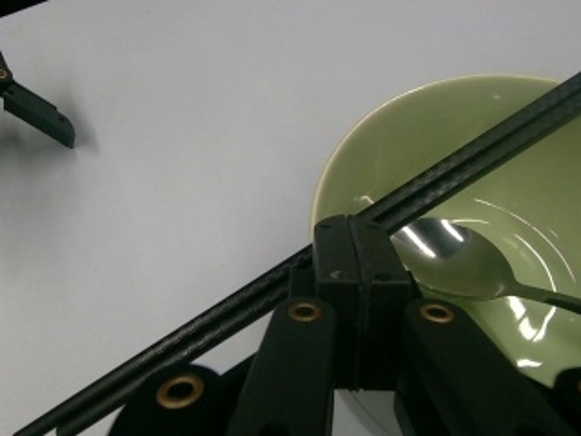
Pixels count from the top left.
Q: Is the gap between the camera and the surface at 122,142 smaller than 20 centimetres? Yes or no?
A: no
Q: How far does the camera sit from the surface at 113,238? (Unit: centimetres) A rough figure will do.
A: about 22 centimetres
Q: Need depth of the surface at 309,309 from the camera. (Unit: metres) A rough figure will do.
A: about 0.07 metres
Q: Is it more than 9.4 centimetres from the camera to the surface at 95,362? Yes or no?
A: yes
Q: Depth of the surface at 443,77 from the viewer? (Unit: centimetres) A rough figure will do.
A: about 24 centimetres
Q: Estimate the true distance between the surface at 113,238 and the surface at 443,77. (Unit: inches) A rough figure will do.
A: about 8 inches
